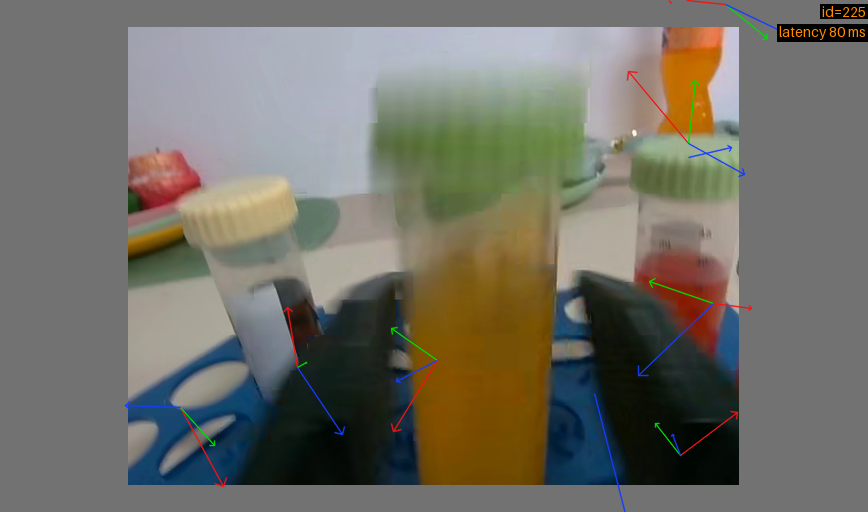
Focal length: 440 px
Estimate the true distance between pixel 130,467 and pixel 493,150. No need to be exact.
My estimate is 149 millimeters.
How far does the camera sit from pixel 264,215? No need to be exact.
That's 137 millimeters.
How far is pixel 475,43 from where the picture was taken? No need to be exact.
Looks like 514 millimeters.
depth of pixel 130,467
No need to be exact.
Around 138 millimeters.
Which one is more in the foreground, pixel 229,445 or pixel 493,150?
The closer one is pixel 493,150.
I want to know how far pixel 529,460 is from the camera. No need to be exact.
That's 99 millimeters.
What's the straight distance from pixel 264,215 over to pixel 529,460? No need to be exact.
approx 102 millimeters
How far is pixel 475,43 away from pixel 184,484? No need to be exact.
515 millimeters or so.
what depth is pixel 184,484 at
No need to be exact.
It's about 131 millimeters away.
